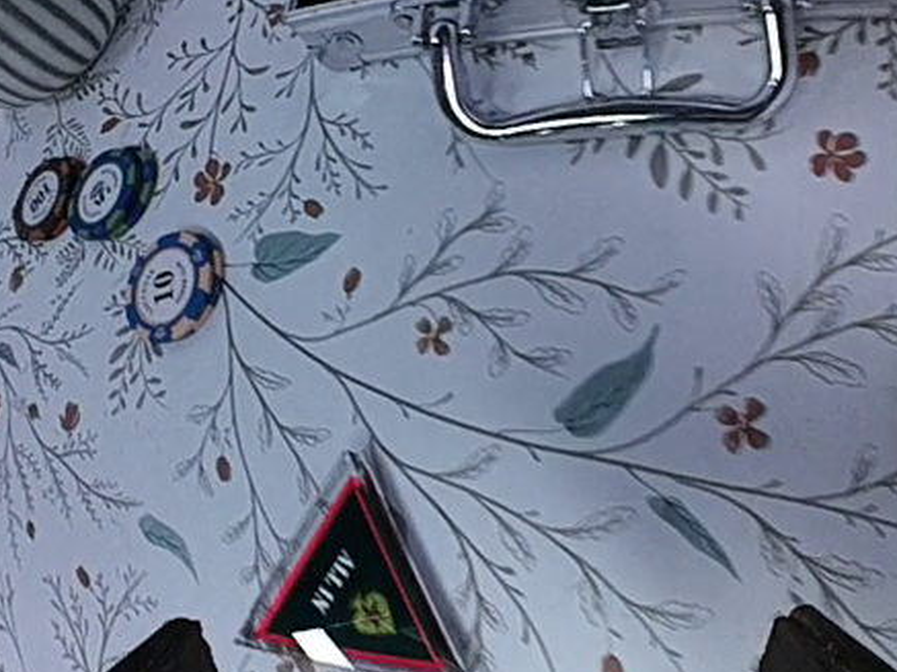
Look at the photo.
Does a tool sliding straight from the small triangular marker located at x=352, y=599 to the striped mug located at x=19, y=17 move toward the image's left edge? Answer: yes
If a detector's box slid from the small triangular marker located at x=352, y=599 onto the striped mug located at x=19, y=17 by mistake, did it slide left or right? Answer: left
